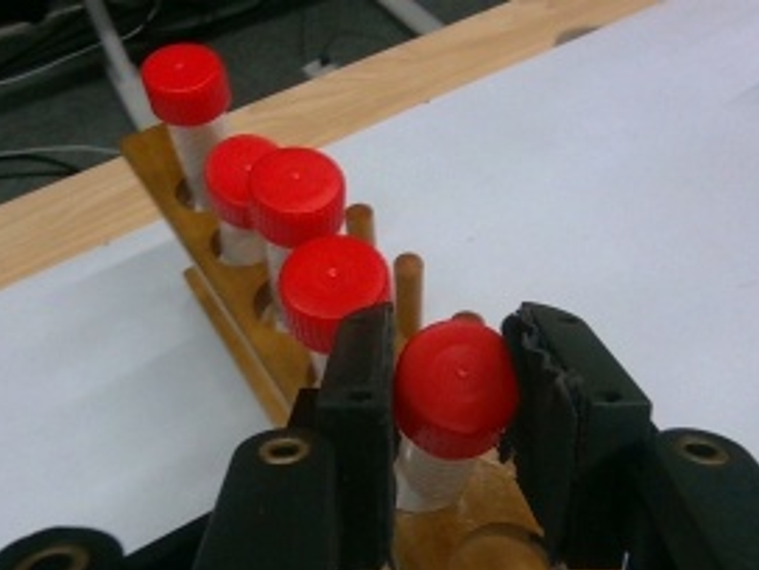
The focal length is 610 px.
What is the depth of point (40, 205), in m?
0.36
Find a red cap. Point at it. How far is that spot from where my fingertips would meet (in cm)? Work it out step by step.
Where the fingertips would meet: pixel (450, 376), depth ≈ 11.4 cm
Red cap: pixel (453, 370), depth ≈ 8.9 cm
Ahead = object depth - fingertip depth = 8.9 - 11.4 = -2.5 cm
Right of the fingertips ≈ -0.2 cm
Down from the fingertips ≈ -0.3 cm
Straight-line distance = sqrt(ahead^2 + right^2 + down^2) = sqrt((-2.5)^2 + (-0.2)^2 + (-0.3)^2) = 2.5 cm
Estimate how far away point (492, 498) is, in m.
0.13
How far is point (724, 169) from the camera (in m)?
0.32
